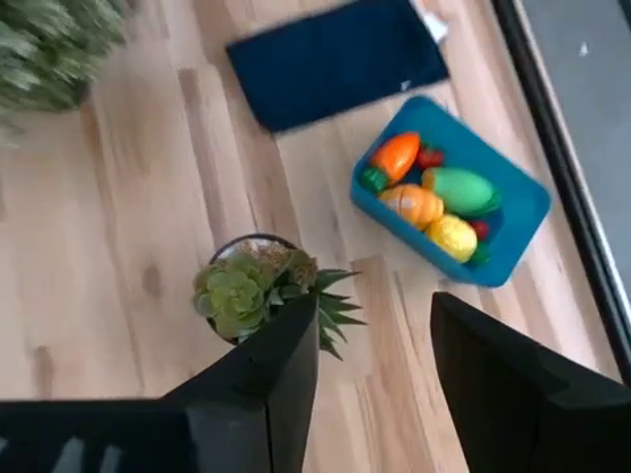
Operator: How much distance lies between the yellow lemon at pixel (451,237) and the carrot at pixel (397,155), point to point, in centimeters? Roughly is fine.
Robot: I get 10cm.
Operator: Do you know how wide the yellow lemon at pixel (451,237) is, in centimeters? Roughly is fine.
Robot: Around 5cm across.
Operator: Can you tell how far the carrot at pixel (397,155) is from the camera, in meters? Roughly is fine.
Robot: Somewhere near 0.45m.
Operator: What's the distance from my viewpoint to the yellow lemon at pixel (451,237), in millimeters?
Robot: It's about 432mm away.
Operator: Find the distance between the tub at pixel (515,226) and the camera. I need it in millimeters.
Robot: About 469mm.
